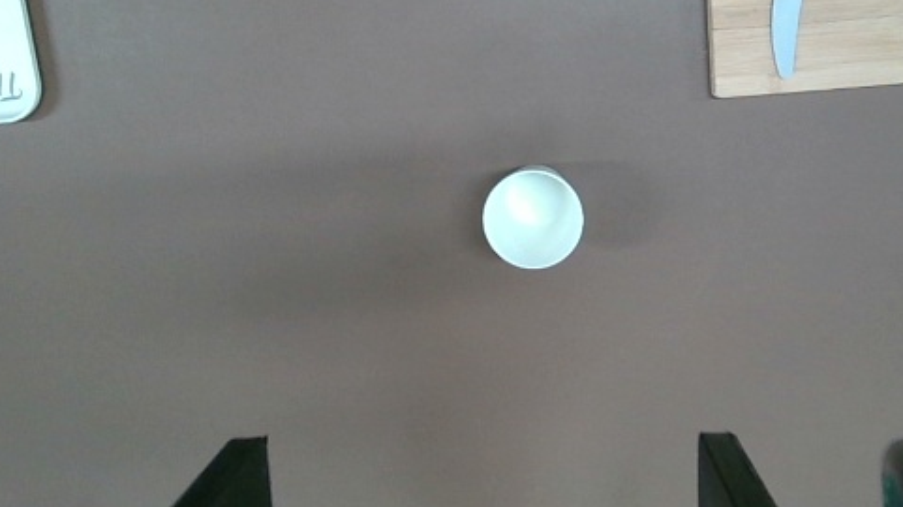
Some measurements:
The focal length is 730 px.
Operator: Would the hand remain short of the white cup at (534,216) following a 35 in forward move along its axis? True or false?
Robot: False
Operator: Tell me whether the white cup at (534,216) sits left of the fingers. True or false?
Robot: False
